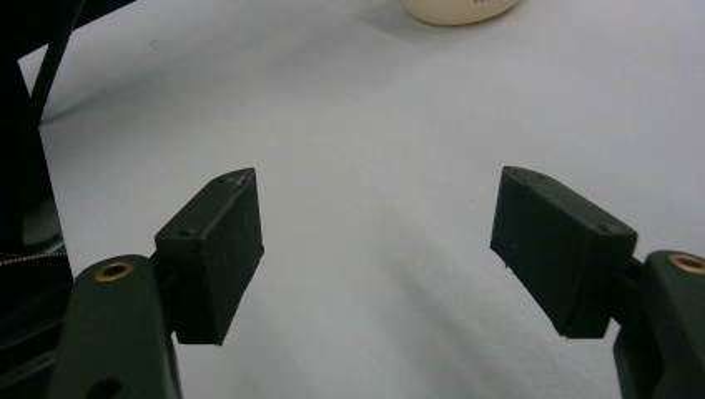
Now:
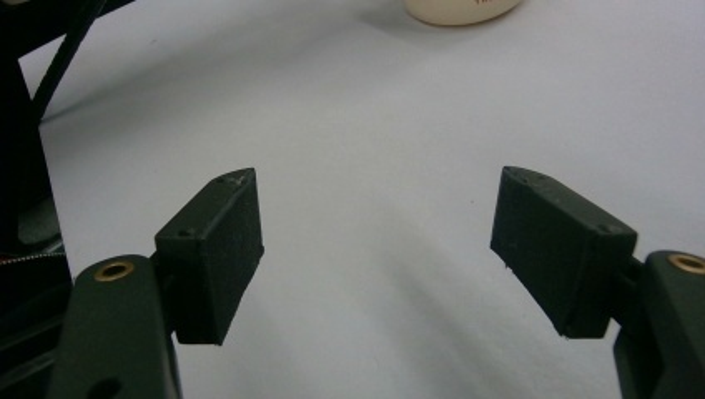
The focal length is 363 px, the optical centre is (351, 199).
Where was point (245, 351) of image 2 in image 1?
[245, 350]
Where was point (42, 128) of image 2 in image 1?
[42, 129]
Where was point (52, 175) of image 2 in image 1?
[52, 176]
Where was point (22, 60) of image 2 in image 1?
[21, 62]
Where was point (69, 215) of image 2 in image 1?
[69, 215]
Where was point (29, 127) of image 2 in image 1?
[29, 127]
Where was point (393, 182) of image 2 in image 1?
[392, 181]
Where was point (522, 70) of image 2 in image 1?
[521, 69]
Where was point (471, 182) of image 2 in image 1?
[470, 180]
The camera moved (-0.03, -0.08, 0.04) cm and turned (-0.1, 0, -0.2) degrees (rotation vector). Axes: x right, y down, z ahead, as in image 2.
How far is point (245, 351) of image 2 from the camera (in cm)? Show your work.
Match in image 1: (245, 350)
Lens distortion: small
Corrected for the turn = (245, 350) rotated by (0.1, 0, 0.2) degrees = (245, 349)
Parallax in y = 349 - 351 = -2 px, too small to triangulate
Depth ≈ 15.9 cm
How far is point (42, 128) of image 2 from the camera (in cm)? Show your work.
Match in image 1: (42, 129)
Lens distortion: small
Corrected for the turn = (42, 129) rotated by (0.1, 0, 0.2) degrees = (42, 127)
Parallax in y = 127 - 128 = -1 px, too small to triangulate
Depth ≈ 33.3 cm
